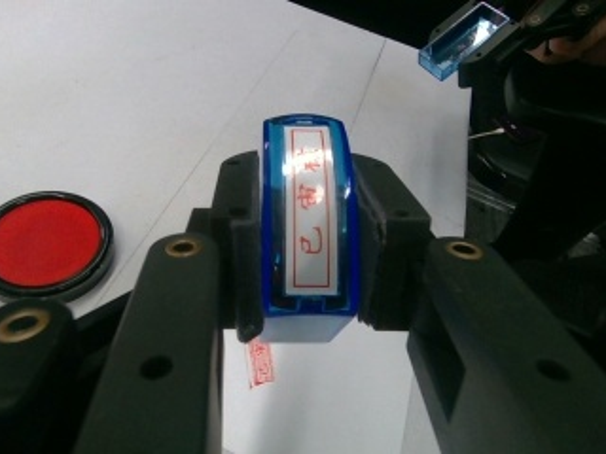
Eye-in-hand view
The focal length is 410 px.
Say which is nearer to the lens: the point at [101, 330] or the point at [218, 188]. point at [101, 330]
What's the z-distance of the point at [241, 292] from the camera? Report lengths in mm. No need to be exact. 91
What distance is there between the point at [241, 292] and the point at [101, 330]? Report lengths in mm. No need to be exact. 30
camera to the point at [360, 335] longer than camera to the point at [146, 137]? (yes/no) No
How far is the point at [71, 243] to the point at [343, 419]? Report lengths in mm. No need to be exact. 170
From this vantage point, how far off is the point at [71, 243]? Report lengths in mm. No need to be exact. 212
